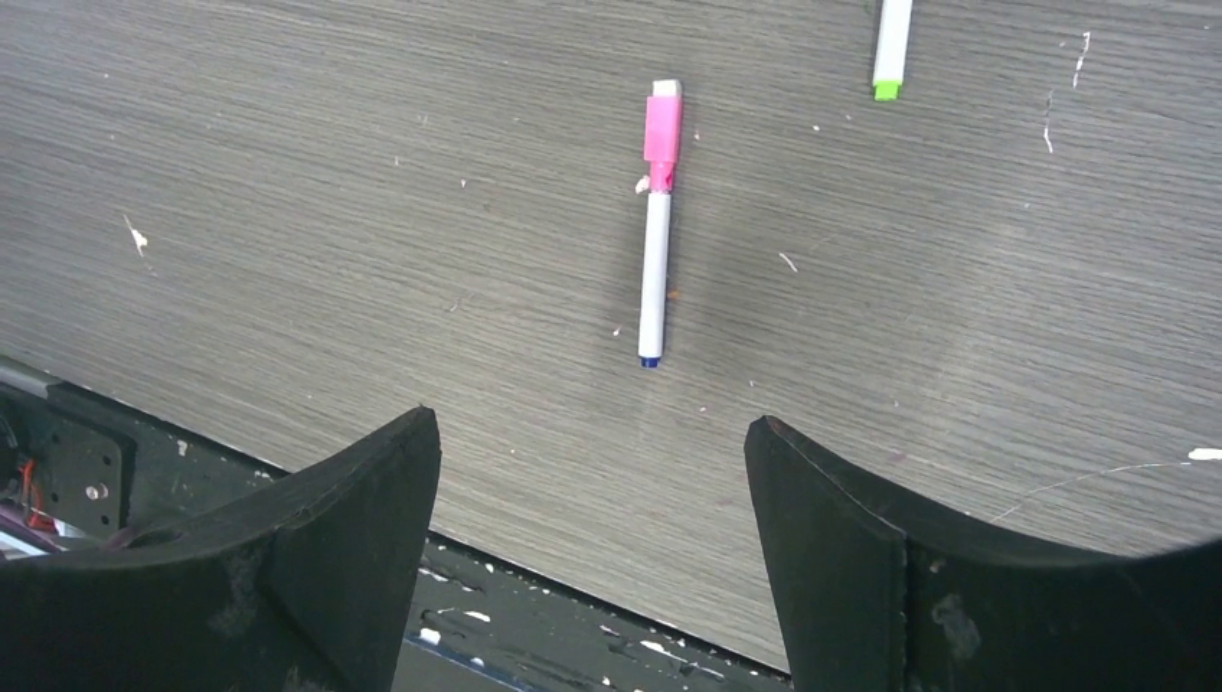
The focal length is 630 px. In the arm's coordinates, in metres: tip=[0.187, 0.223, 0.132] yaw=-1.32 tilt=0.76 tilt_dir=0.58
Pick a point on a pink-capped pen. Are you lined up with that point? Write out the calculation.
Pink-capped pen: at (663, 107)
Where the gripper would land if lowered straight down: (679, 352)
Gap right in the picture: about -0.005 m
Gap up in the picture: about 0.096 m
Picture right, in the arm's axes = (cos(yaw), sin(yaw)) = (cos(-1.32), sin(-1.32)) = (0.248, -0.969)
Picture up, in the arm's axes = (-sin(yaw), cos(yaw)) = (0.969, 0.248)
Move = gap right * picture right + gap up * picture up = -0.005 * (0.248, -0.969) + 0.096 * (0.969, 0.248) = (0.092, 0.029) m
Target = tip + move = (0.187, 0.223) + (0.092, 0.029) = (0.279, 0.252) m
Length of the move = sqrt(0.092^2 + 0.029^2) = 0.096 m
Lined up (within 0.02 m)? 0.096 >= 0.02, so no
